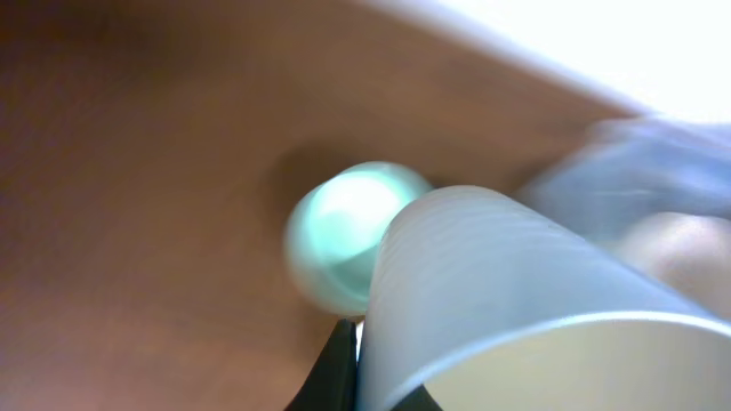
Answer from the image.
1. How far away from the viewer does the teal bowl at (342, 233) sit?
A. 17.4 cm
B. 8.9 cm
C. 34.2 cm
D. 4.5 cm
C
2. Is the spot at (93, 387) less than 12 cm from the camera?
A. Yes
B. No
B
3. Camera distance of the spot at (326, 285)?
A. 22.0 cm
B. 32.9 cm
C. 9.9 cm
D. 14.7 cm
B
